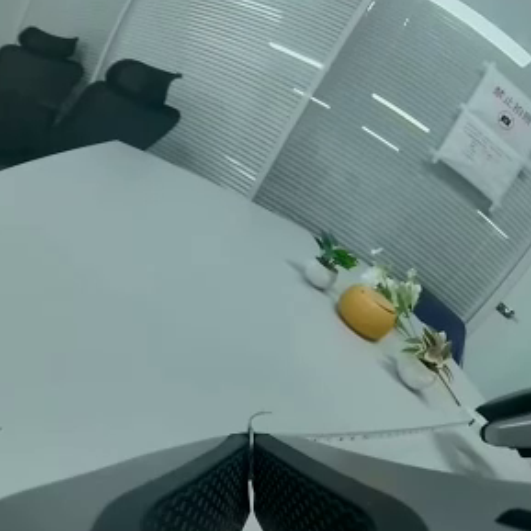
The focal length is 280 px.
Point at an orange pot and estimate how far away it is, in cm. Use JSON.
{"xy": [366, 309], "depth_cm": 41.8}
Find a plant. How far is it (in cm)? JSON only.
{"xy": [333, 256], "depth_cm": 49.0}
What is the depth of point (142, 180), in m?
0.529
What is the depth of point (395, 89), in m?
0.846
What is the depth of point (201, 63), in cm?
101.8
